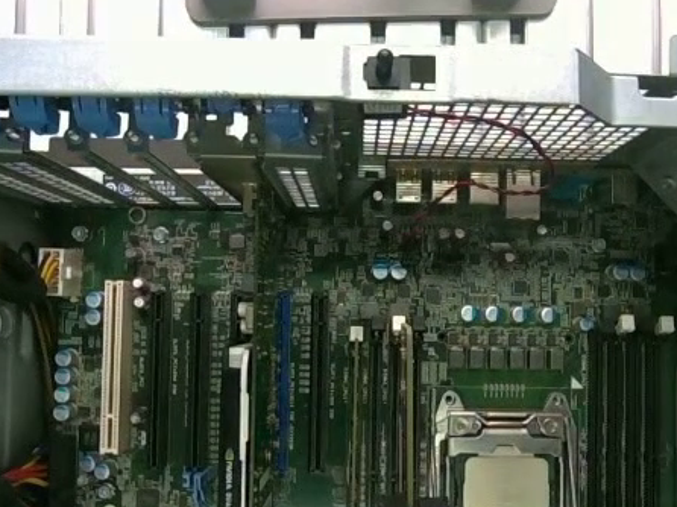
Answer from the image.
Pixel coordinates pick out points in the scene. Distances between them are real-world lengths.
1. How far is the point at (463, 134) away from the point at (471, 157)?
Looks like 0.033m.
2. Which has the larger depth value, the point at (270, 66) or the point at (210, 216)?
The point at (210, 216) is the farther one.
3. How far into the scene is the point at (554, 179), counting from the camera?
0.296m.
